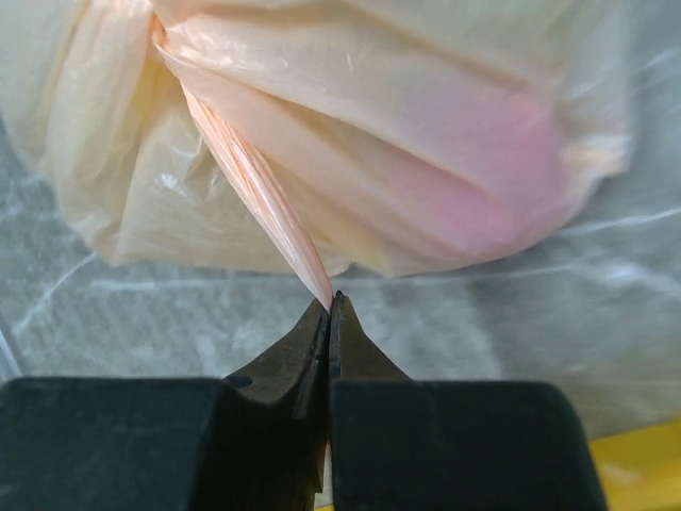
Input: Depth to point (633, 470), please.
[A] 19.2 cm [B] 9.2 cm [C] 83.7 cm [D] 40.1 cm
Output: [A]
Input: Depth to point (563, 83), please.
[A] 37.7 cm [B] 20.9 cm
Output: [B]
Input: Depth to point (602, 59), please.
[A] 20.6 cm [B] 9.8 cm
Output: [A]
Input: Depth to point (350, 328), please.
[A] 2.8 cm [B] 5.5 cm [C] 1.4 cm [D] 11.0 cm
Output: [D]
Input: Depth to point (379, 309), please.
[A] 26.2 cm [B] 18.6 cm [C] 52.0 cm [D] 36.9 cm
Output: [A]
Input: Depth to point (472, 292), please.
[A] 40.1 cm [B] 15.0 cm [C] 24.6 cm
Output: [C]
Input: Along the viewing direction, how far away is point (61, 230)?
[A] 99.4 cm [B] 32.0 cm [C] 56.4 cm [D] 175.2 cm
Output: [B]
